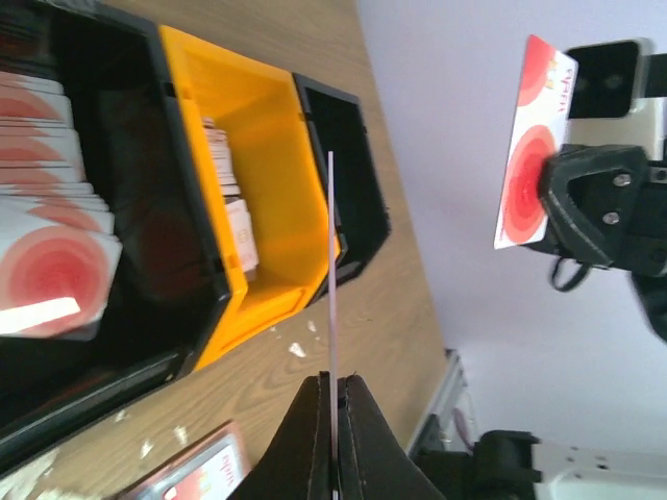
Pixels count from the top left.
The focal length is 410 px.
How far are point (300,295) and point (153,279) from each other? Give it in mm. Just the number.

122

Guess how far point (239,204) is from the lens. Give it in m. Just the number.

0.313

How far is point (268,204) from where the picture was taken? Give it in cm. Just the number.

32.4

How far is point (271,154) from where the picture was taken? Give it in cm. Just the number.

31.5

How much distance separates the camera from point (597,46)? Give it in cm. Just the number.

23.4

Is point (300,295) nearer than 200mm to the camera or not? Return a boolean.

false

